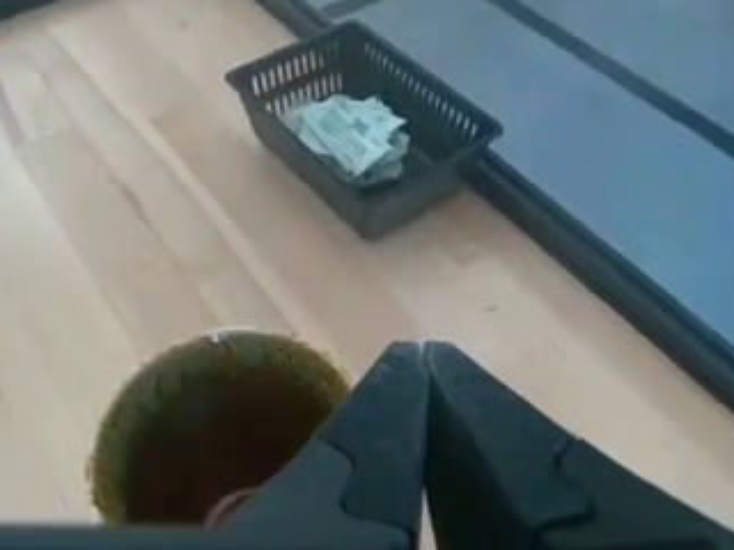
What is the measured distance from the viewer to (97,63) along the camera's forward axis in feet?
1.915

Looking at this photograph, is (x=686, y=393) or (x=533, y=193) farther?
(x=533, y=193)

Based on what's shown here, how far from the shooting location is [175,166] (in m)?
0.512

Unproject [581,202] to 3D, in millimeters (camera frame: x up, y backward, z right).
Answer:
(164, -1692, 483)

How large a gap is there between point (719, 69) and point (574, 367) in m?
1.907

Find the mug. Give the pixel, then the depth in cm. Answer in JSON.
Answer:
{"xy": [214, 434], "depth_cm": 31.9}

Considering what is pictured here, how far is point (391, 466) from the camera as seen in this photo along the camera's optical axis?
7.1 centimetres

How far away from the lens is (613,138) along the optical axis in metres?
1.837

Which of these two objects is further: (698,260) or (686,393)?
(698,260)

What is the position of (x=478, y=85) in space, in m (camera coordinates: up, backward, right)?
(0.500, -1.964, 0.292)

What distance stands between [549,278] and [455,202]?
8.2cm

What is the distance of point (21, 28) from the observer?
0.611m

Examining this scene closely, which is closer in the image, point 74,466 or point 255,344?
point 255,344

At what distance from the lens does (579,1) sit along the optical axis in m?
2.234

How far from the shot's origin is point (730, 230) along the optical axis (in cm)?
164.7

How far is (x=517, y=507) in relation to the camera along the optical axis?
66 mm

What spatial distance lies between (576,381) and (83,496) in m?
0.264

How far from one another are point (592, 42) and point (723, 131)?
0.459 meters
